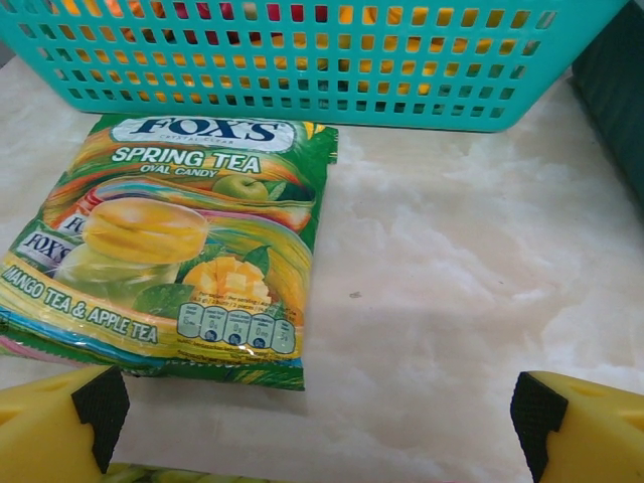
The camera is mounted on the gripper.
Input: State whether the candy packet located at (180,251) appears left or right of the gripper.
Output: My answer: left.
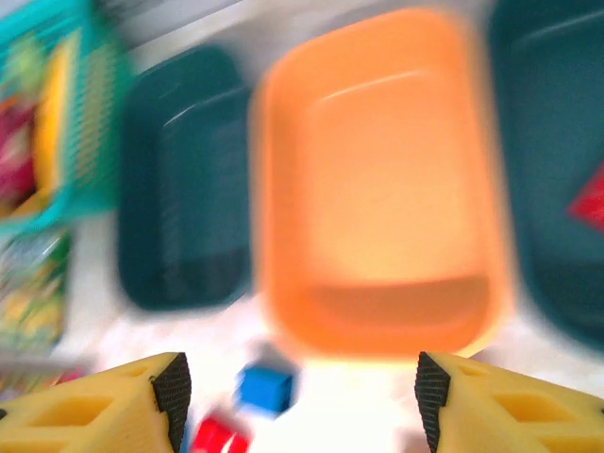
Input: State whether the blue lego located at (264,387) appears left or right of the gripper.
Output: My answer: left.
